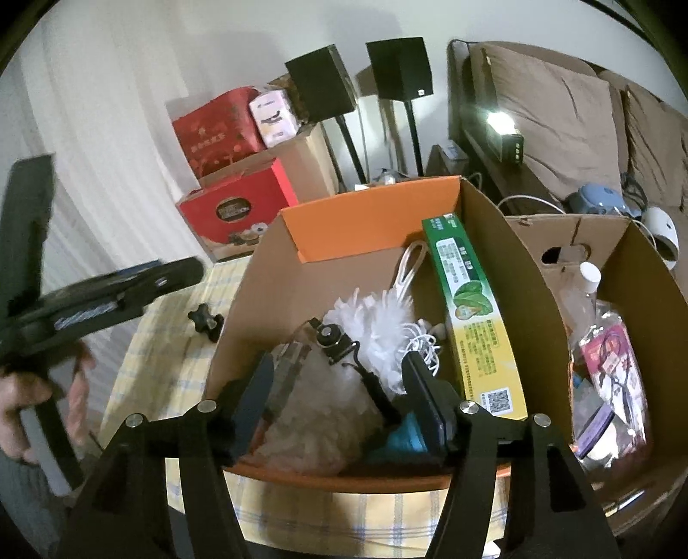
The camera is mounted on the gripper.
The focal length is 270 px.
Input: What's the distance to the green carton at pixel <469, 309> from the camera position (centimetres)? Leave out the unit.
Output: 19.3
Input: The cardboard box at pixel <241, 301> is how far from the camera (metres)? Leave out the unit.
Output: 0.240
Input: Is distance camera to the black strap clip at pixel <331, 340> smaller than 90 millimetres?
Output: no
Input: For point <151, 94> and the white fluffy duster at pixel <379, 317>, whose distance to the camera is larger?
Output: point <151, 94>
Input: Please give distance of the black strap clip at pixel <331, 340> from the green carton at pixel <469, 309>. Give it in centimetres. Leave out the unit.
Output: 11.4
